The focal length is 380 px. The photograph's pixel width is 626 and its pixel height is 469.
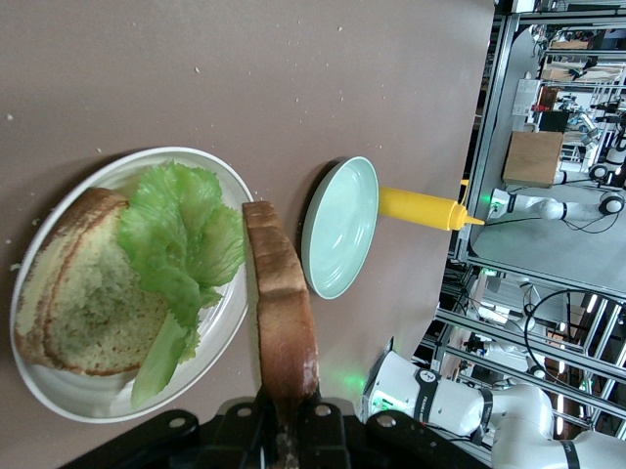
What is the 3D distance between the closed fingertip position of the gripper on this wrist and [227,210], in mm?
138

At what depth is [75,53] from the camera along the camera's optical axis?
21.1 cm

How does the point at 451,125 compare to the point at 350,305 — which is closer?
the point at 350,305

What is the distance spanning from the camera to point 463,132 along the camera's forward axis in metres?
1.185

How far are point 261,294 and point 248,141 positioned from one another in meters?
0.252

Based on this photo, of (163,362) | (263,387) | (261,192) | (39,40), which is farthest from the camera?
(261,192)

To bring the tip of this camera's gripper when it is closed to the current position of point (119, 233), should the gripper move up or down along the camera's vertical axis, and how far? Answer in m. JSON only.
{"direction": "up", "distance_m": 0.066}

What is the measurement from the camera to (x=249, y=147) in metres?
0.353

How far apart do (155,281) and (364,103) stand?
0.411 metres

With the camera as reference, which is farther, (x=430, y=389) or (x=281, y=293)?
(x=430, y=389)

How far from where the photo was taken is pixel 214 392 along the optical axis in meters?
0.398

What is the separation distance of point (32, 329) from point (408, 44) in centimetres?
64.1

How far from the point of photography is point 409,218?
2.069ft

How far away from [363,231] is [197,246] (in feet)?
1.262

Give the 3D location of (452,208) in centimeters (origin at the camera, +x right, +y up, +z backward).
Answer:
(20.9, 4.6, -58.2)

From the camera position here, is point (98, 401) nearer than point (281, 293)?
No

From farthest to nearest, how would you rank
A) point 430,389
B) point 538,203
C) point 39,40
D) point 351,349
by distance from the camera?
point 538,203 > point 430,389 > point 351,349 > point 39,40

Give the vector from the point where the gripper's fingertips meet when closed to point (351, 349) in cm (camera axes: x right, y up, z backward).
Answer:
(8.1, -15.9, -59.2)

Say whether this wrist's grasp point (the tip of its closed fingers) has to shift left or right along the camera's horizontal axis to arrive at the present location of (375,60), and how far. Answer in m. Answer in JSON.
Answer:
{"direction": "right", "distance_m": 0.093}

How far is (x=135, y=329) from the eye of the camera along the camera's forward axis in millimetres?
254

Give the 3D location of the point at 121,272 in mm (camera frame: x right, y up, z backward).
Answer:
(-120, -21, -233)

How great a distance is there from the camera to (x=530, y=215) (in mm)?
2541

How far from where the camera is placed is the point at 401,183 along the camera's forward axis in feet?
2.514

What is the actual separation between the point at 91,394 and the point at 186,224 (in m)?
0.132

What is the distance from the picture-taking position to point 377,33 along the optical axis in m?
0.517

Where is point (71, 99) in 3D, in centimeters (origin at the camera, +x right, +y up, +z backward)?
(-14.0, 8.0, -21.5)

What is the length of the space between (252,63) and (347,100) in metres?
0.191
